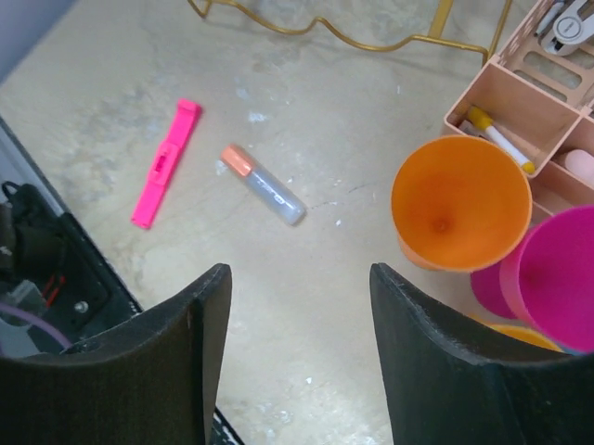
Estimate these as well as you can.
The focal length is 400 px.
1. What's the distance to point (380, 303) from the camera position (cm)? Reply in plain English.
Point (380, 303) sits 12.6 cm from the camera.
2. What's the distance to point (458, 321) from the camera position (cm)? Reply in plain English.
Point (458, 321) has a depth from the camera of 8.9 cm.
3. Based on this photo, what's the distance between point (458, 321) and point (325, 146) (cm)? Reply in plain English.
The distance from point (458, 321) to point (325, 146) is 36.8 cm.
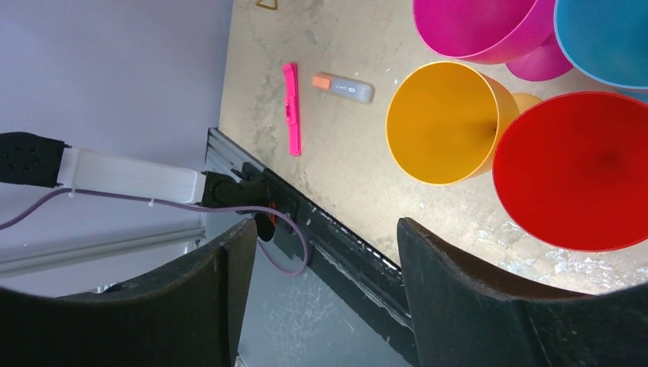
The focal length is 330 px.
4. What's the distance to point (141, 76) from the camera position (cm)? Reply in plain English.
Point (141, 76) sits 69.2 cm from the camera.
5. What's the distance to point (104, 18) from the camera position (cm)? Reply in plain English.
Point (104, 18) has a depth from the camera of 60.7 cm.
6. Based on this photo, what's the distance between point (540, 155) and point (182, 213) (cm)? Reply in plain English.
The distance from point (540, 155) to point (182, 213) is 89.3 cm.
